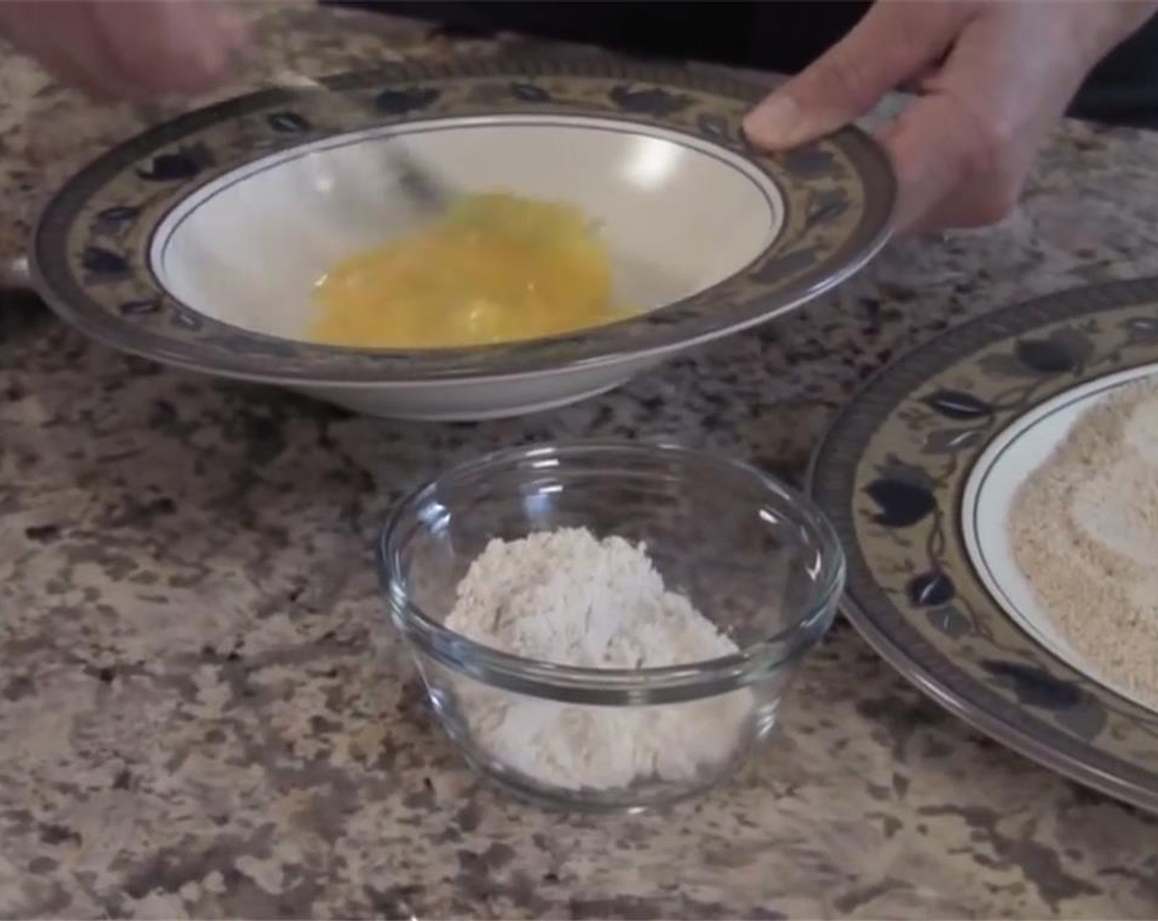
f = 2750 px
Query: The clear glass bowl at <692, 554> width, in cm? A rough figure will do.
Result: 10
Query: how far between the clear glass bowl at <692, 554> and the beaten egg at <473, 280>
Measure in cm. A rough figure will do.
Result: 13
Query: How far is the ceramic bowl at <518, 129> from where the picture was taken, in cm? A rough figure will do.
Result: 80
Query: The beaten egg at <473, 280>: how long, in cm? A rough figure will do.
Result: 8
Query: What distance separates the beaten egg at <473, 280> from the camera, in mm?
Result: 751
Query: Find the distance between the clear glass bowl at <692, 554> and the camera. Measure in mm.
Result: 654
